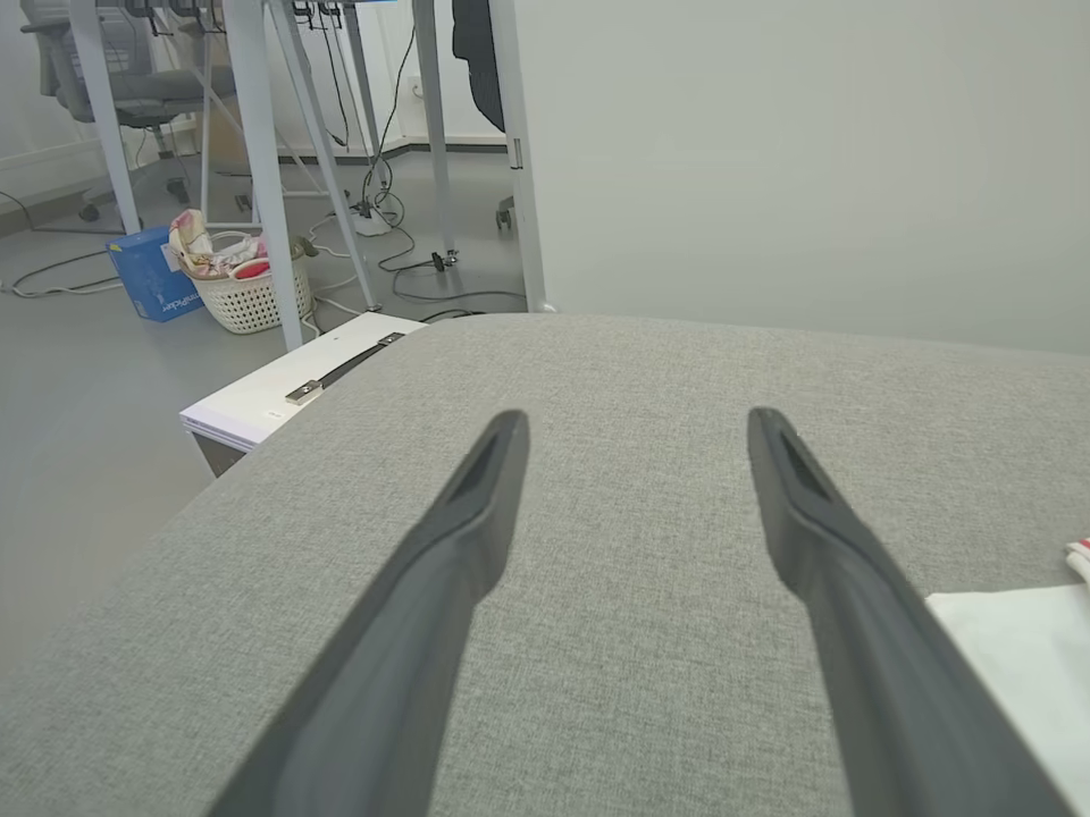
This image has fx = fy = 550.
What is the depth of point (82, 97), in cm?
172.6
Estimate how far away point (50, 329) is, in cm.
139.9
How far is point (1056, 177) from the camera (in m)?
0.512
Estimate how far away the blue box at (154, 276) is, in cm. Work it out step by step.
Real size ≈ 20.5 cm
Edge pixels: (135, 234), (173, 317)
Size in pixels = √((173 − 135)² + (317 − 234)²) = 91 px
Depth = focal length × real size ÷ size in pixels = 550 × 20.5 ÷ 91 = 123.9 cm
